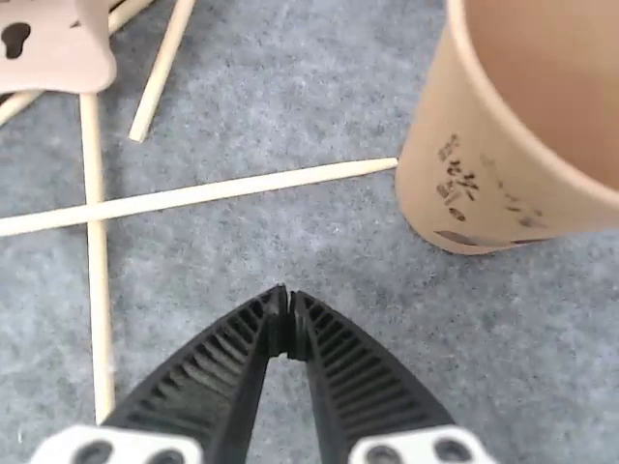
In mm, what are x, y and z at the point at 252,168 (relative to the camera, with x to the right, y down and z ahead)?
(-25, -24, 165)

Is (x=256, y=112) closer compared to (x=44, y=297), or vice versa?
(x=44, y=297)

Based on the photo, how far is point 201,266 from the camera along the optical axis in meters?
0.15

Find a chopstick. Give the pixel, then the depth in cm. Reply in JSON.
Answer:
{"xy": [194, 198], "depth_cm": 15.9}

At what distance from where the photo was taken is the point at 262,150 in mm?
168

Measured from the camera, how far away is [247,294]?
6.00 inches

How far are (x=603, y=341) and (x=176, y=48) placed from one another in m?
0.19

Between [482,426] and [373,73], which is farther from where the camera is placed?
[373,73]

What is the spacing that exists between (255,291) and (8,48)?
13.6 cm

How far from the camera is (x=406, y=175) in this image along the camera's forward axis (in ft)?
0.47

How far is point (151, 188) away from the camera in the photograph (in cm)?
16.2

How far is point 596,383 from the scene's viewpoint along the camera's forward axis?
152mm

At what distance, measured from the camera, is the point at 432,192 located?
12.3cm

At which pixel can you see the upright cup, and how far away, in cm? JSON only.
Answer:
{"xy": [503, 145], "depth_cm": 7.8}

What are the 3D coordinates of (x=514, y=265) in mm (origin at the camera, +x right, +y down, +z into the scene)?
(72, 12, 161)

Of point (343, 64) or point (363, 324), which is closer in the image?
point (363, 324)

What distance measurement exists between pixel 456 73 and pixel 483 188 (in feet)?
0.09

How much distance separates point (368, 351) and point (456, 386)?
0.204 feet

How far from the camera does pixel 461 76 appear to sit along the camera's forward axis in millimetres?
78
